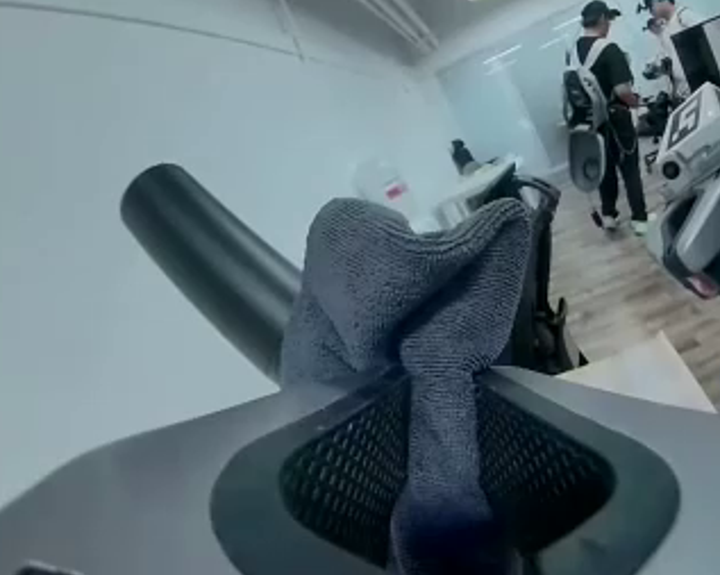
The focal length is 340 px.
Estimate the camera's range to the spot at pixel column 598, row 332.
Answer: 152.9 centimeters
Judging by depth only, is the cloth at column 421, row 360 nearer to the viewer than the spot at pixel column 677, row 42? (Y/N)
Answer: Y
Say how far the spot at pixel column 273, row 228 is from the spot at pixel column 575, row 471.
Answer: 138.5 centimeters
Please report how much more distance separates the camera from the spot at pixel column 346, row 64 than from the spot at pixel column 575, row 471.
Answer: 244.3 centimeters
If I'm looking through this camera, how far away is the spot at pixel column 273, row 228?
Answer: 136.7 centimeters
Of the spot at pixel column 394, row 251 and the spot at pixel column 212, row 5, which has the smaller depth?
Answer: the spot at pixel column 394, row 251
